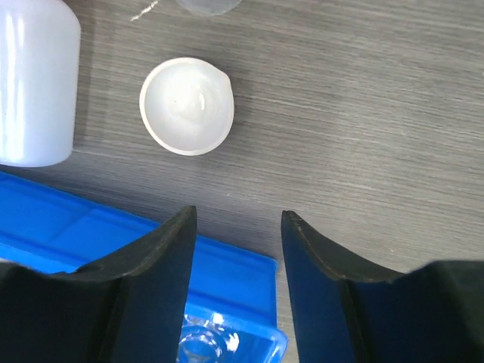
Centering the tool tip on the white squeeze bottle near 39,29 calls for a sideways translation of 12 centimetres to the left.
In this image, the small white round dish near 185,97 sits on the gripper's left.
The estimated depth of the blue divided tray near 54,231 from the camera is 21 centimetres.
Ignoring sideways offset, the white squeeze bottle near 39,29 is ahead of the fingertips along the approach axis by 10 centimetres.
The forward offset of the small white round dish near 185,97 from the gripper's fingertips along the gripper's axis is 9 centimetres.
